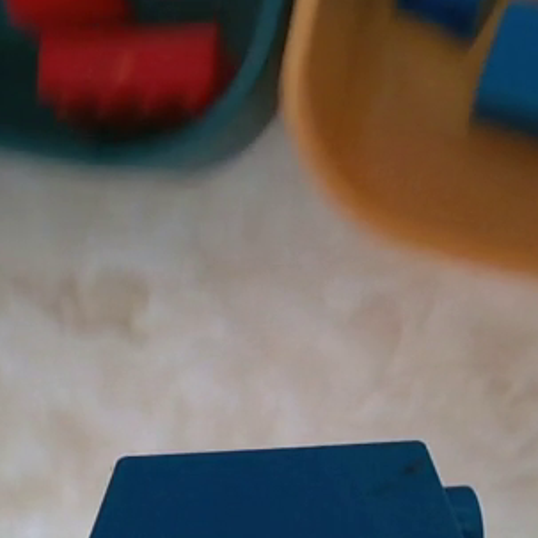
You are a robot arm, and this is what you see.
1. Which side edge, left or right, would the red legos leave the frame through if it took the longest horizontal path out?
Right
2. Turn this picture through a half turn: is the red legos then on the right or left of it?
Right
